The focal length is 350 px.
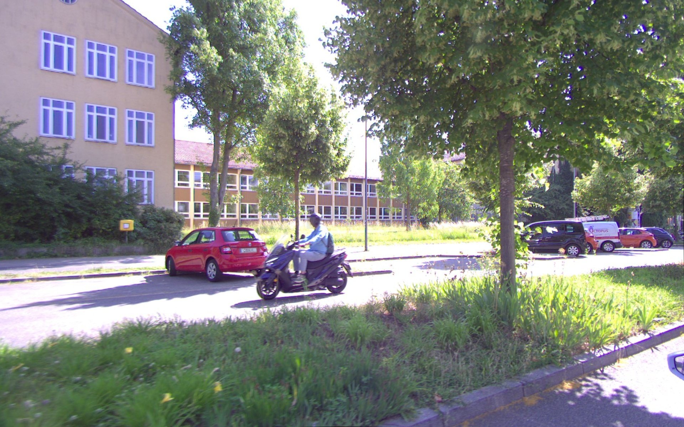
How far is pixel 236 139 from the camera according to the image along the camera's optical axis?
74.5 ft

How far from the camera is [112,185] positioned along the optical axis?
17.2 metres

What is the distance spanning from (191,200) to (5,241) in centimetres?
2868

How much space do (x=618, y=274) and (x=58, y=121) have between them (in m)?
26.2

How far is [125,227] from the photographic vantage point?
52.1 feet

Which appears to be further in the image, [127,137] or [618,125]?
[127,137]

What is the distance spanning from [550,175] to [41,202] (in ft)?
174

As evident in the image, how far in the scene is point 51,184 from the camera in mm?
16096

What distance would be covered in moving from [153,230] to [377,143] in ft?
48.2

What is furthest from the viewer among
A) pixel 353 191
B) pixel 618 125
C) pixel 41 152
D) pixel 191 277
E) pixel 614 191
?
pixel 353 191

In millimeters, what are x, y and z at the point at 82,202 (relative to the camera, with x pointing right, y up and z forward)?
(-11568, 569, 15474)

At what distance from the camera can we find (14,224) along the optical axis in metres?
14.3

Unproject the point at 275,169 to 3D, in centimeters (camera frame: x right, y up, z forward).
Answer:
(-233, 151, 1179)

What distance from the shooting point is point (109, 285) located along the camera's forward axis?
363 inches

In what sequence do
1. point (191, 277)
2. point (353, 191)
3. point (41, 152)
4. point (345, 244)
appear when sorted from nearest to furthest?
point (345, 244) < point (191, 277) < point (41, 152) < point (353, 191)

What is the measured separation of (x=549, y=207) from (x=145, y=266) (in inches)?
1815

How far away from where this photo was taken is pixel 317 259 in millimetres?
7636

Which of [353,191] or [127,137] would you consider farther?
[353,191]

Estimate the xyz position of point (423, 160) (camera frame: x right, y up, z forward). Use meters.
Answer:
(1.39, 0.94, 6.21)

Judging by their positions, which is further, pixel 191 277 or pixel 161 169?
pixel 161 169

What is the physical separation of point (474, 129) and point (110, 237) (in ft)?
56.0

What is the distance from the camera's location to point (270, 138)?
11.5 m

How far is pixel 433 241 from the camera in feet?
83.6
